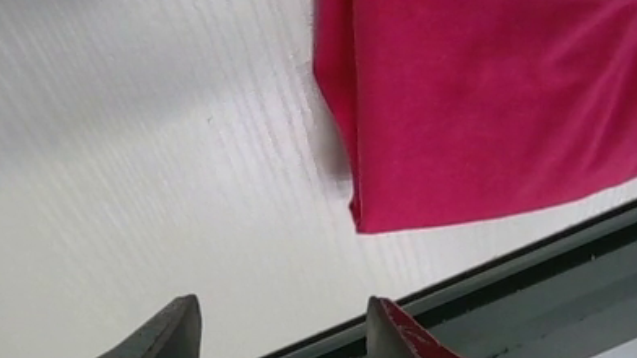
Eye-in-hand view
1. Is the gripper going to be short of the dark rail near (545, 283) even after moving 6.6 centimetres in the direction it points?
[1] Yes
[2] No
[1] Yes
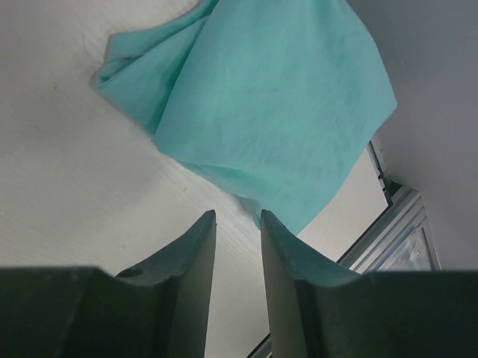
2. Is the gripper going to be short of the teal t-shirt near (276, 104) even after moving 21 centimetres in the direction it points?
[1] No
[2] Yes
[1] No
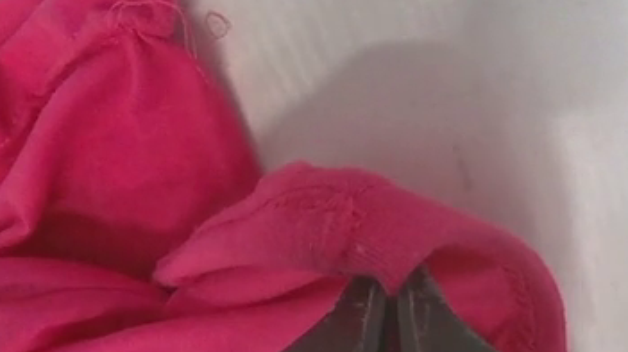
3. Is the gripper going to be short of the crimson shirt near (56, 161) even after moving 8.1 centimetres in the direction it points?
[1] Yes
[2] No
[2] No
